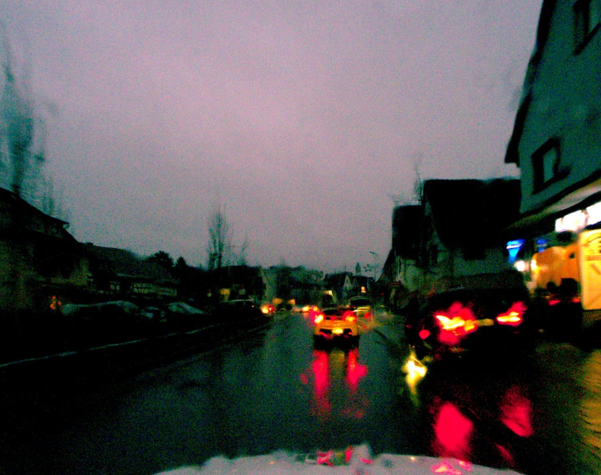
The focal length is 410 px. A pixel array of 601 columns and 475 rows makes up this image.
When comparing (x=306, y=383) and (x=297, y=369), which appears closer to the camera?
(x=306, y=383)

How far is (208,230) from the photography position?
72.1 ft

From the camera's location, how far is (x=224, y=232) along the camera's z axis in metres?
22.4

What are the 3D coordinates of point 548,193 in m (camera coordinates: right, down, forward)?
(7.41, -1.26, 12.13)

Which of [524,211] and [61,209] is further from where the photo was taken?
[61,209]

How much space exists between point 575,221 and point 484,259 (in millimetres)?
16037

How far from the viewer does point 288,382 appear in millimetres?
7512

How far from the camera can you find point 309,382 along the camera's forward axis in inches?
294

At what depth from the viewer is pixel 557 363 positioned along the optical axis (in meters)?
7.70

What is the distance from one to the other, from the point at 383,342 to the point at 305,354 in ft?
13.9

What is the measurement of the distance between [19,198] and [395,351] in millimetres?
9927

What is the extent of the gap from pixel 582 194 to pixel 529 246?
169 inches

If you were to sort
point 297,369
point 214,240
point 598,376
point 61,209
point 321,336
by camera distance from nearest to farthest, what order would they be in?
point 598,376
point 297,369
point 321,336
point 61,209
point 214,240

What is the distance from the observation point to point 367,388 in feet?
22.4

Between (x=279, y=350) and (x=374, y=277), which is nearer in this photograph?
(x=279, y=350)

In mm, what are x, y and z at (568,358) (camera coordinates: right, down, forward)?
(5710, 2519, 8122)

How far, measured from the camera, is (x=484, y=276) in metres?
25.4

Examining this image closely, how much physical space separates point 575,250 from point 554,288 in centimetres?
188

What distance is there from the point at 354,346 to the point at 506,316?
25.2 feet

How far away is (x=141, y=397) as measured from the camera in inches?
266

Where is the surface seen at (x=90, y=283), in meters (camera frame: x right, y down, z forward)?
(-21.74, 4.82, 42.90)

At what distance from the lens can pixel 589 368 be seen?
23.6 ft

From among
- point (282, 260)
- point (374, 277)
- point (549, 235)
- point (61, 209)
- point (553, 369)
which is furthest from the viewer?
point (374, 277)
